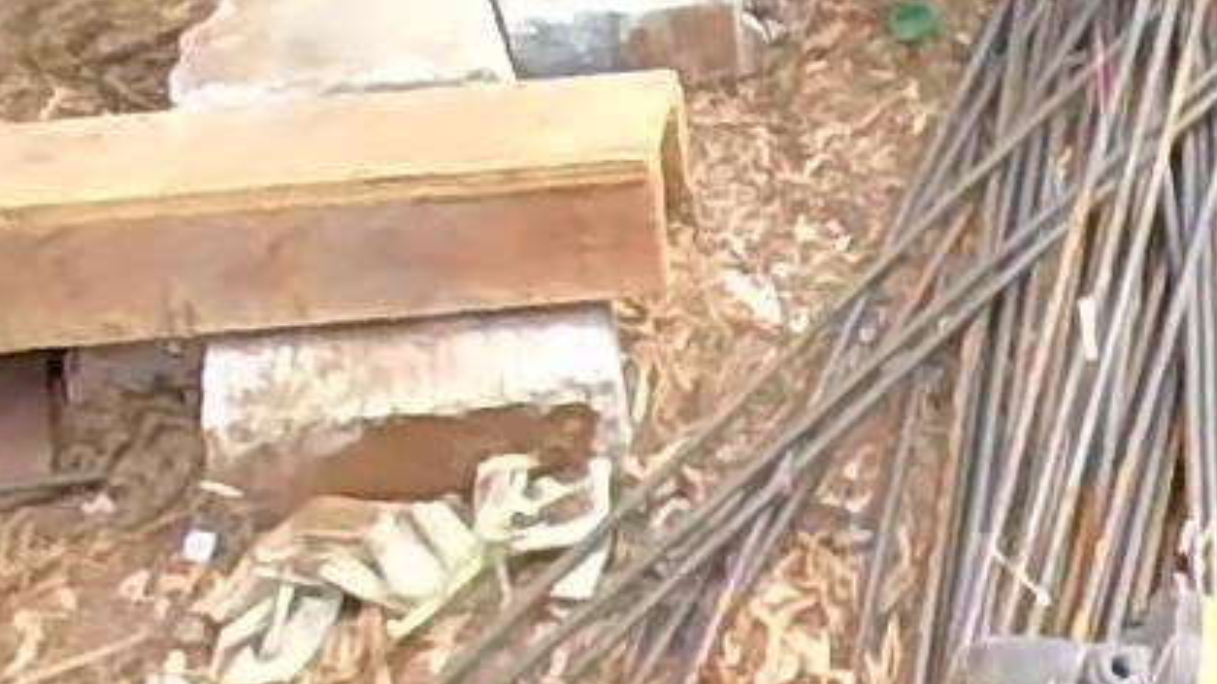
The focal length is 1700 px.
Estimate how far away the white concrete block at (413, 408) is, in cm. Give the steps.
Edges: (200, 429), (625, 390)
True size ≈ 21.2 cm
Size in the image = √((625 - 200)² + (429 - 390)²) = 427 px
Depth = focal length × true size / size in the image = 1700 × 21.2 / 427 = 84.4 cm
